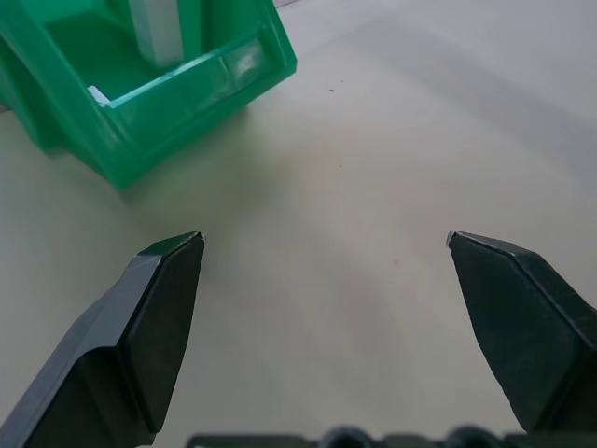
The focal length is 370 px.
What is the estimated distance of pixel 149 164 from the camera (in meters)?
0.158

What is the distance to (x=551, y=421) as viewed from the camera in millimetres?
67

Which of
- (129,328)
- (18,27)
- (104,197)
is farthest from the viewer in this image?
(104,197)

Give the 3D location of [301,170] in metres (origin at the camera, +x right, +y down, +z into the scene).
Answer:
(0.002, -0.030, 0.198)

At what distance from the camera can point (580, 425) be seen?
6.3 cm

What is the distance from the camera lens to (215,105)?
6.81 inches

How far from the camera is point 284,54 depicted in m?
0.185

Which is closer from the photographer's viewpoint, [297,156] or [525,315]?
[525,315]

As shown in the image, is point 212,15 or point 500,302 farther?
point 212,15

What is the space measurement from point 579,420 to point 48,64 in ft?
0.586

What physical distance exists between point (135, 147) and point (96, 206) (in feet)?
0.115

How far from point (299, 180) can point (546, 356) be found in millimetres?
143

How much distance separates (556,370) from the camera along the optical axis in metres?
0.064

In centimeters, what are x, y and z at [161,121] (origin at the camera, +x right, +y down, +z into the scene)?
(-5.8, -4.4, 15.6)

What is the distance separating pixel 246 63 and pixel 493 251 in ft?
0.479

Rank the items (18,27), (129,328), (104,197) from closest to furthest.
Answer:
(129,328) < (18,27) < (104,197)

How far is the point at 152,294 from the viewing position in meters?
0.068

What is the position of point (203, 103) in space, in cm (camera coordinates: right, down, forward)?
(-4.4, -5.6, 16.9)

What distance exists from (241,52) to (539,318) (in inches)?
6.51

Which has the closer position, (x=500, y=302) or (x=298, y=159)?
(x=500, y=302)

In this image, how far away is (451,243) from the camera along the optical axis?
104 millimetres

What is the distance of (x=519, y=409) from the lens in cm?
7.4

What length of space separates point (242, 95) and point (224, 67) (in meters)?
0.016
